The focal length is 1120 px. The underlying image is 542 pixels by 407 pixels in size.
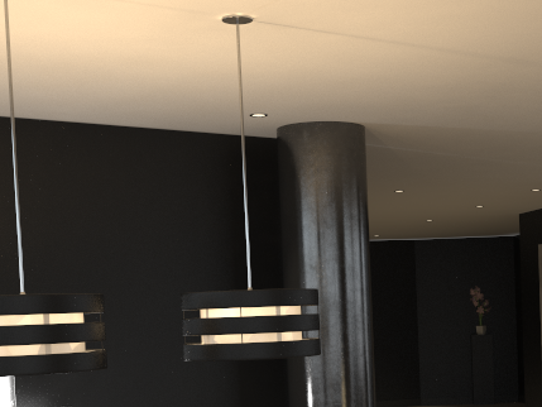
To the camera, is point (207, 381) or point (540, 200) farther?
point (540, 200)

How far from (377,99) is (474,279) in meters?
12.3

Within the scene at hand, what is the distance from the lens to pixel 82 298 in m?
3.82

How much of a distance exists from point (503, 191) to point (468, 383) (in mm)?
7450

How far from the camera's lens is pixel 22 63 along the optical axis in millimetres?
5278

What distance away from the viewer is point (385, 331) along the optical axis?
18.0m

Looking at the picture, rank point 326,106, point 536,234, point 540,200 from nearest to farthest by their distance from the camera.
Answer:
1. point 326,106
2. point 540,200
3. point 536,234

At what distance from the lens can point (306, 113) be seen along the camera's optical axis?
21.7 ft

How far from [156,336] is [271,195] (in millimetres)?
1234

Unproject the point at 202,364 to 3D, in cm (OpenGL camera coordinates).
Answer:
(-43, -100, -701)

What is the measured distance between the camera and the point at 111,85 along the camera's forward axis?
18.9 ft

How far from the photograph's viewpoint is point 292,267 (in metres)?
6.91

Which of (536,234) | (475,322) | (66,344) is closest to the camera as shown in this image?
(66,344)

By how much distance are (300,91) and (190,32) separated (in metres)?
1.33

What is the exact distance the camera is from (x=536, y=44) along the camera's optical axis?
502 cm

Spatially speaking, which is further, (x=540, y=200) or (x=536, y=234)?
(x=536, y=234)

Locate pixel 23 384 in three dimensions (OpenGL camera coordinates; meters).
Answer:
(-1.38, -1.02, -6.40)

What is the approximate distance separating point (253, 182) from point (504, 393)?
38.1ft

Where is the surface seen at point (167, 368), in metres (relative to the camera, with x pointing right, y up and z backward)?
(-0.63, -1.01, -6.87)

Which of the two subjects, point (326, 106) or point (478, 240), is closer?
point (326, 106)

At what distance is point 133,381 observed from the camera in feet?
22.1

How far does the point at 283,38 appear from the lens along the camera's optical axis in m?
4.87

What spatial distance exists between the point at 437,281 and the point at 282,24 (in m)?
13.9
